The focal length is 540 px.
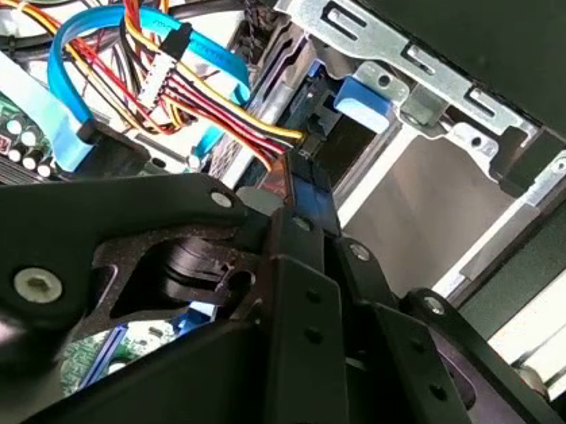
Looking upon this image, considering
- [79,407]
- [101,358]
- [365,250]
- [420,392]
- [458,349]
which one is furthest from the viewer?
[101,358]

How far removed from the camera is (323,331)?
8.6cm

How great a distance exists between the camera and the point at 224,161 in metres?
0.219

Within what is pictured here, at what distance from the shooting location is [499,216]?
17.4 cm

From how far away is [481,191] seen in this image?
0.712 ft

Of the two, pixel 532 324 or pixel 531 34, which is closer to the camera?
pixel 531 34

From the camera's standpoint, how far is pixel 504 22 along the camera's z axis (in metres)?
0.137

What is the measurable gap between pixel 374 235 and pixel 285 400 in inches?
9.33

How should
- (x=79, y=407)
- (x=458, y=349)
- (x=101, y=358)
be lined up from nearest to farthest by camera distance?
(x=79, y=407), (x=458, y=349), (x=101, y=358)

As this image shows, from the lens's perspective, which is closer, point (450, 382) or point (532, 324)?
point (450, 382)

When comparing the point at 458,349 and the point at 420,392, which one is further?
the point at 458,349

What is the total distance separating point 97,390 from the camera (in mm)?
66

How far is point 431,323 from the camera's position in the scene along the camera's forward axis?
0.116 m

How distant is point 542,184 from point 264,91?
0.107 meters

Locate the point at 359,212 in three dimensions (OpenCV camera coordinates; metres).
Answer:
(0.047, 0.001, 0.333)

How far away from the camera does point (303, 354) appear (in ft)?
0.256

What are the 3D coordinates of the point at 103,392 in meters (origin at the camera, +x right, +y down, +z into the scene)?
(-0.023, 0.023, 0.066)

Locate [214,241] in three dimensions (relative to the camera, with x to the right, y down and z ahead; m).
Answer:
(-0.014, 0.006, 0.110)

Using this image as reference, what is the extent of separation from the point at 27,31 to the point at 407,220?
0.212m

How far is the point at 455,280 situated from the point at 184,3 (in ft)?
0.514

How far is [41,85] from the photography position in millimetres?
116

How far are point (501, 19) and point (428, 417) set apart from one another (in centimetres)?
10.4

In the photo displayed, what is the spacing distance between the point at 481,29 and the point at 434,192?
129 mm
